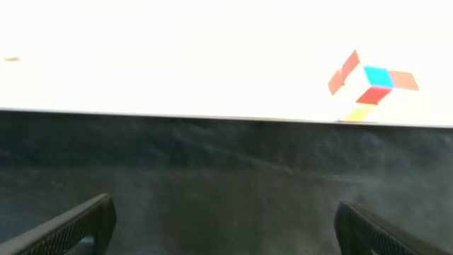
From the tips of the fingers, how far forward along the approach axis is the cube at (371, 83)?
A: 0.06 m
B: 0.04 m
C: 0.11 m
C: 0.11 m
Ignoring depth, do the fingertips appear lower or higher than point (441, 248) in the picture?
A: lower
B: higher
B: higher
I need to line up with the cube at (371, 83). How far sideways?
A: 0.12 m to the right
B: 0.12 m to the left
A: 0.12 m to the right
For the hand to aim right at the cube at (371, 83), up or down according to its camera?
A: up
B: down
A: up
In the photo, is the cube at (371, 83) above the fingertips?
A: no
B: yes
B: yes
